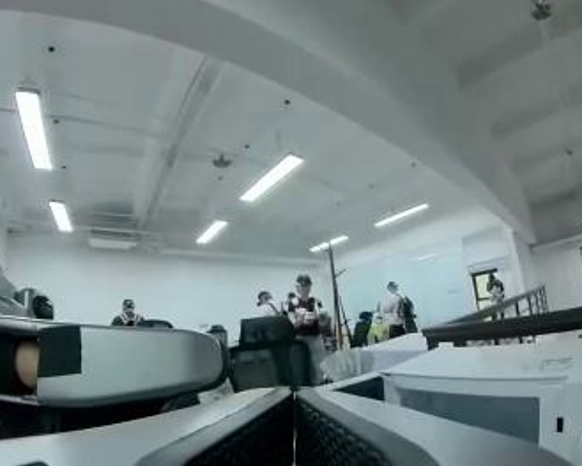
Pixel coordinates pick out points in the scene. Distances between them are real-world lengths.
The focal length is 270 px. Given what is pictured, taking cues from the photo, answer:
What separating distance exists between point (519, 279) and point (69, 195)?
26.050ft

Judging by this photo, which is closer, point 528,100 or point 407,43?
point 407,43

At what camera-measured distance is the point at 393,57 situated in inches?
63.43

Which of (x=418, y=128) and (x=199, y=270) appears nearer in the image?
(x=418, y=128)

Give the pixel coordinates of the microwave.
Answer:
[517,401]

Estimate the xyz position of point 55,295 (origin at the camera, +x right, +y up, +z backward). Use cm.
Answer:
(-457.3, -110.7, -417.3)

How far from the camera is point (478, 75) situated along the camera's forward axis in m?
2.52

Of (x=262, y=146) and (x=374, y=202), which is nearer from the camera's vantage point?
(x=262, y=146)

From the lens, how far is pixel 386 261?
537.5 centimetres

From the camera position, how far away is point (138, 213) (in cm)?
498.0

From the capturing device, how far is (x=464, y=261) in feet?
14.55

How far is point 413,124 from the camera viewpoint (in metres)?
1.48

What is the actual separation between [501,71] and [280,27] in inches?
122.05

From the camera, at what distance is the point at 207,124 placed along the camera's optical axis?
3294 mm

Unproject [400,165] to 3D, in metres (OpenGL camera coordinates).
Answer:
(1.935, 1.218, -4.500)

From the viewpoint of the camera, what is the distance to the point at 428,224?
5.11m

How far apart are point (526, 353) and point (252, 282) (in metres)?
5.86

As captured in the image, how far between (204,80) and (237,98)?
0.56m
